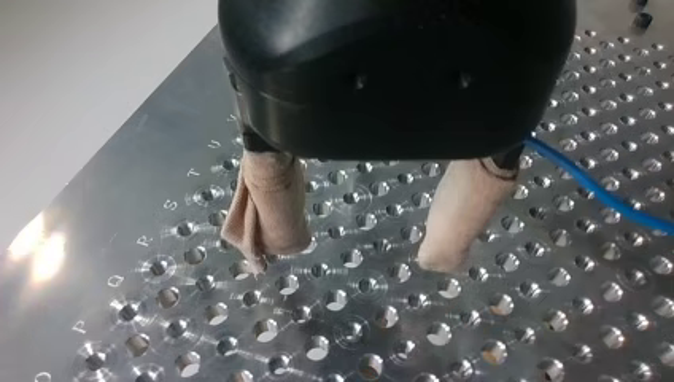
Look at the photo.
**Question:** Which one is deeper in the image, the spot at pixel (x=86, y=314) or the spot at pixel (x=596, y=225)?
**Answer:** the spot at pixel (x=596, y=225)

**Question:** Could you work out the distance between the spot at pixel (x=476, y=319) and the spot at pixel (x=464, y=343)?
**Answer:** 0.011 metres

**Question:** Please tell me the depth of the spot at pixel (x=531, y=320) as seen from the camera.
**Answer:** 0.182 metres

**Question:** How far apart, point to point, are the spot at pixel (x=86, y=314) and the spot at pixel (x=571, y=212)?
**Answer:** 0.202 metres

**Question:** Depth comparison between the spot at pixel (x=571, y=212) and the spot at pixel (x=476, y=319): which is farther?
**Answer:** the spot at pixel (x=571, y=212)

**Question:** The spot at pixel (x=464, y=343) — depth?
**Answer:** 0.176 metres

